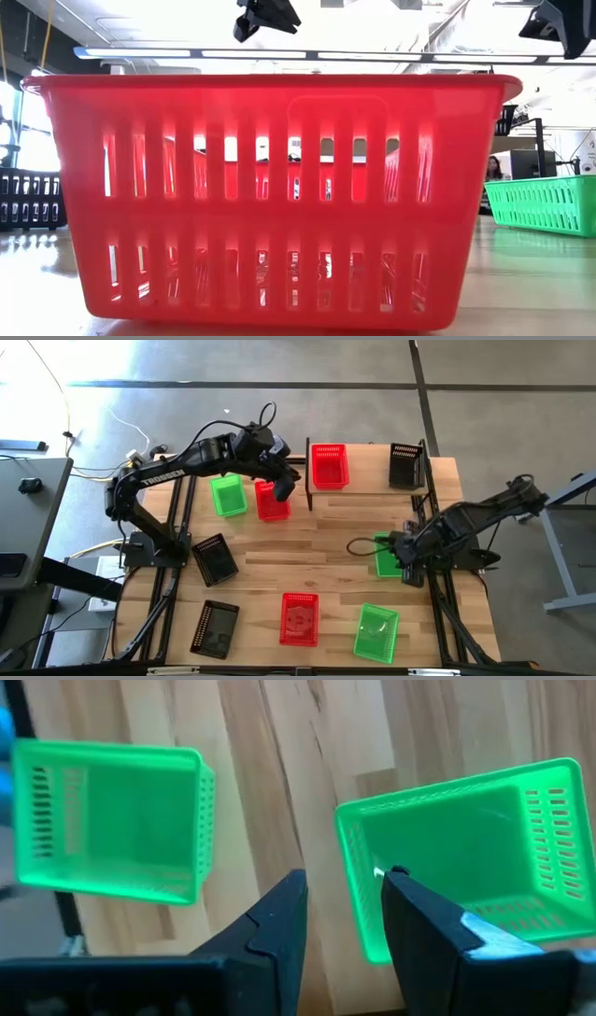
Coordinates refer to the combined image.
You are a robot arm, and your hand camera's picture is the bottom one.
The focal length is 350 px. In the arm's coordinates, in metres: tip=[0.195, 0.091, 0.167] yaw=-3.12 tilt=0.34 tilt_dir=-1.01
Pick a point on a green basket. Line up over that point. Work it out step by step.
Green basket: at (478, 853)
Going straight down, the gripper lands at: (365, 831)
Gap right in the picture ≈ 0.089 m
Gap up in the picture ≈ -0.016 m
Picture right, in the arm's axes = (cos(yaw), sin(yaw)) = (cos(-3.12), sin(-3.12)) = (-1.000, -0.022)
Picture up, in the arm's axes = (-sin(yaw), cos(yaw)) = (0.022, -1.000)
Move = gap right × picture right + gap up × picture up = 0.089 × (-1.000, -0.022) + (-0.016) × (0.022, -1.000) = (-0.089, 0.014) m
Goal = tip + move = (0.195, 0.091) + (-0.089, 0.014) = (0.106, 0.105) m
Length of the move = √((-0.089)² + 0.014²) = 0.090 m
Lined up before moving (within 0.02 m)? 0.090 ≥ 0.02, so no
